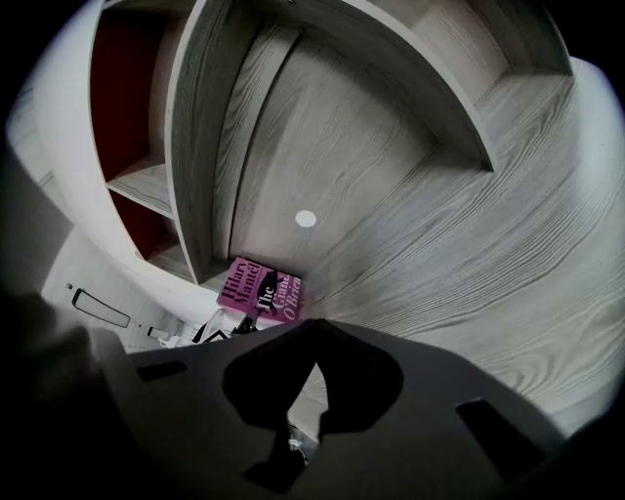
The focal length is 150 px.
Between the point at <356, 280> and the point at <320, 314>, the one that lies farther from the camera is the point at <320, 314>.
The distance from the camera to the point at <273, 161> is 24.2 cm.
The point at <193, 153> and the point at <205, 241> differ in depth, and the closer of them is the point at <193, 153>.
